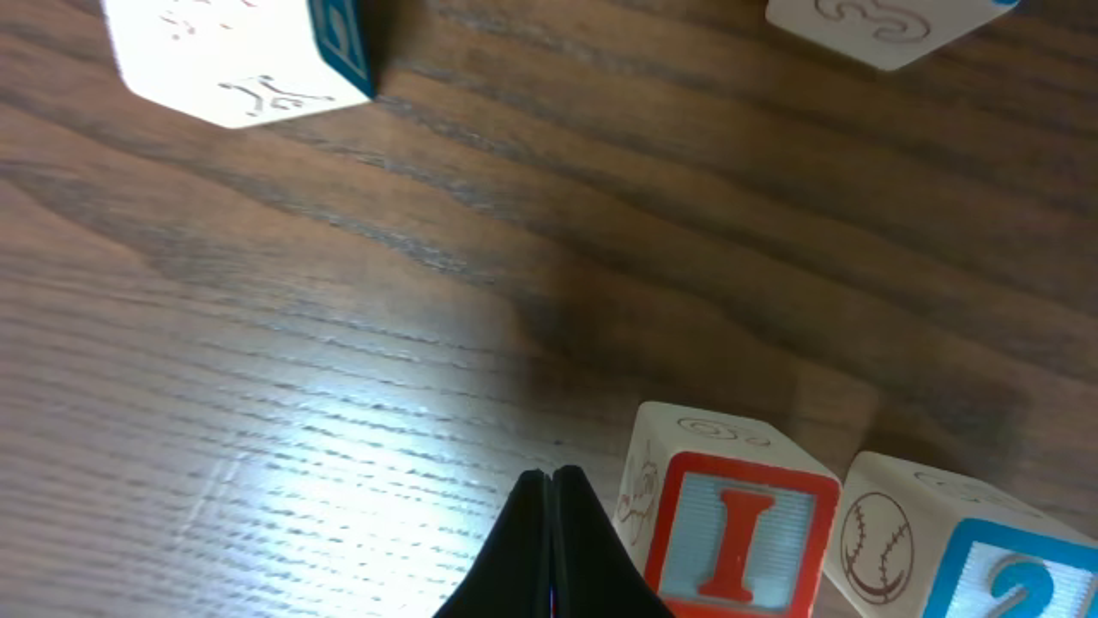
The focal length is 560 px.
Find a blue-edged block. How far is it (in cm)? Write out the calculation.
Location: (241, 62)
Opposite edges: (117, 64), (369, 64)
Apparent size = 369 - 117 = 252 px
Physical size ≈ 4.1 cm
Depth = focal length · physical size / apparent size = 560 · 4.1 / 252 = 9.1 cm
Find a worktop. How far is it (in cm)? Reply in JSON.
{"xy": [343, 359], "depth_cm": 12.0}
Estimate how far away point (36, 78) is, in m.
0.114
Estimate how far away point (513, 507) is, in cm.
8.1
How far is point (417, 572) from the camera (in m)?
0.125
